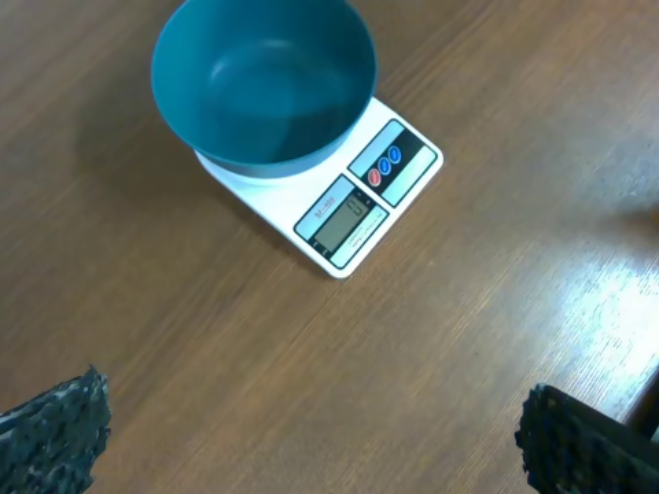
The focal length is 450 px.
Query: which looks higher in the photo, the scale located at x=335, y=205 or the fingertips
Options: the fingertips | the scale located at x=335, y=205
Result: the scale located at x=335, y=205
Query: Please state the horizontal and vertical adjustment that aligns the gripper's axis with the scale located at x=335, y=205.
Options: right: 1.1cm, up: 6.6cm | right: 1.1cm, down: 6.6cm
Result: right: 1.1cm, down: 6.6cm
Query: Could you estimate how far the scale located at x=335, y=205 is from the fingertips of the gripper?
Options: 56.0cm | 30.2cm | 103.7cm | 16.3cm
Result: 30.2cm
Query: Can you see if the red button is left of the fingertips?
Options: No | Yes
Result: No
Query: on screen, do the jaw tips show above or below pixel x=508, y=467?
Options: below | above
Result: above
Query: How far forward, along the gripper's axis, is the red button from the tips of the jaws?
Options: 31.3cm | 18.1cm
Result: 31.3cm
